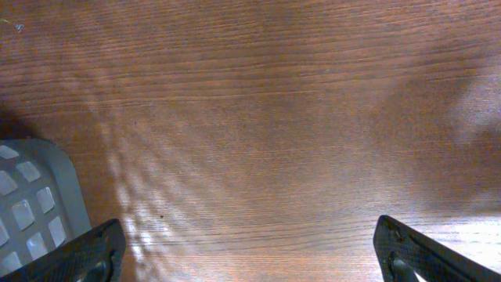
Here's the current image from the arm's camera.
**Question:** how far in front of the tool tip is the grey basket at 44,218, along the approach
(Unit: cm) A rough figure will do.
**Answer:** 10 cm

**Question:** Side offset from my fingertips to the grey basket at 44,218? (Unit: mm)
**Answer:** left by 182 mm

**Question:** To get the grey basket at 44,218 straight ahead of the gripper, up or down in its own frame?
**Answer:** down

